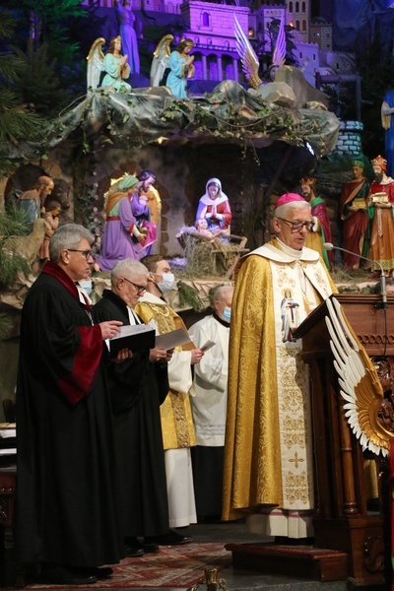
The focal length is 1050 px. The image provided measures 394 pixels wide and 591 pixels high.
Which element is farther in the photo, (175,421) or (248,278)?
(175,421)

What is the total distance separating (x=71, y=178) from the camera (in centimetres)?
1681

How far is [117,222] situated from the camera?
625 inches

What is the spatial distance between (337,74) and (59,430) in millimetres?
22156

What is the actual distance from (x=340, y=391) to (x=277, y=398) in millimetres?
708

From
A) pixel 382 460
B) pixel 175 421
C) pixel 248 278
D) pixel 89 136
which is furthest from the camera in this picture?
pixel 89 136

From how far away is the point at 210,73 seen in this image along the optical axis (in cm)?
3231

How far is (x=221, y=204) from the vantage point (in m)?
16.9

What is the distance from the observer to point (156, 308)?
315 inches

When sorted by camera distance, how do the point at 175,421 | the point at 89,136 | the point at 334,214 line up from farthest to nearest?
the point at 334,214, the point at 89,136, the point at 175,421

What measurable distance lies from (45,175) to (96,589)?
11711 mm

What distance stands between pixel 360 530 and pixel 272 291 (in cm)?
155

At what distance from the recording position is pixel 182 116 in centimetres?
1625

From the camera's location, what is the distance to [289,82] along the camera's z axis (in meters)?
21.0

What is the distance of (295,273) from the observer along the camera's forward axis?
242 inches

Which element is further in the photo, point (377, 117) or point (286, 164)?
point (377, 117)

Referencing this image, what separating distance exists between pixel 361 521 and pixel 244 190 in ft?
44.9

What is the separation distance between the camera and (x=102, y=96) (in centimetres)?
1572

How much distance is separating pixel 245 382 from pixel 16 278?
28.2ft

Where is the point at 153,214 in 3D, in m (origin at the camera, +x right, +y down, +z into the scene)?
(-0.72, -1.33, 17.16)

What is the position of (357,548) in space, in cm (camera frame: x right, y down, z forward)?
(77, 121, 501)

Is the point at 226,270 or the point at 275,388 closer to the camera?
the point at 275,388

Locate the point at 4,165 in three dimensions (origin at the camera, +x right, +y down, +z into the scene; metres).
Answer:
(-1.96, -1.32, 10.64)
